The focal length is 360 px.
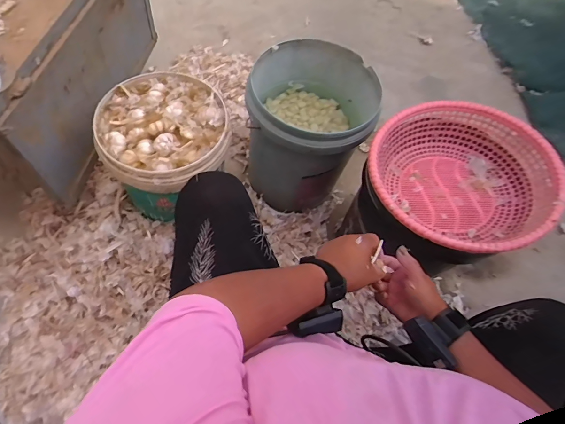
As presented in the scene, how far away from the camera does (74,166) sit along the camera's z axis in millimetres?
811

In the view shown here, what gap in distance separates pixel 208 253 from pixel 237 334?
21.6 centimetres

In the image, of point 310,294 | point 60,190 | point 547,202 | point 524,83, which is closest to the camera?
point 310,294

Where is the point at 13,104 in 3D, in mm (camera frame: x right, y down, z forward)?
(-483, -193, 607)

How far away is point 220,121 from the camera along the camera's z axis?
0.79 metres

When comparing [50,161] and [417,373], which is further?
[50,161]

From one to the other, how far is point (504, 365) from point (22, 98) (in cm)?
86.8

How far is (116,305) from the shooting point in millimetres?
798

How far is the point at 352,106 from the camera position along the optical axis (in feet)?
3.13

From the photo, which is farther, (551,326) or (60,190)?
(60,190)

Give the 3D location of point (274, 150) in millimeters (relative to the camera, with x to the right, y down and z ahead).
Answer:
(-23, -145, 847)

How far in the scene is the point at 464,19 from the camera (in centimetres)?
167.3

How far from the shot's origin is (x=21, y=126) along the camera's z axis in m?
0.63

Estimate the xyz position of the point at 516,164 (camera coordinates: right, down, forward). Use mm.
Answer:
(457, -94, 755)

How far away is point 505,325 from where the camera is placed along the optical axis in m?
0.53

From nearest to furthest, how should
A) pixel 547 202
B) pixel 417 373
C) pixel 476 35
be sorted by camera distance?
pixel 417 373 < pixel 547 202 < pixel 476 35

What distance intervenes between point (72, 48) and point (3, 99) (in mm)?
226

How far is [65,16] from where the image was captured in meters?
0.70

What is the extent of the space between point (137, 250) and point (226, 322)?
2.108 feet

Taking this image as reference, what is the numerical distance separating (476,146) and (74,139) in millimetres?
905

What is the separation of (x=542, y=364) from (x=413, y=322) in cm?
16.7

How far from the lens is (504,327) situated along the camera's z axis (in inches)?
20.94

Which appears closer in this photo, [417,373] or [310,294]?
[417,373]
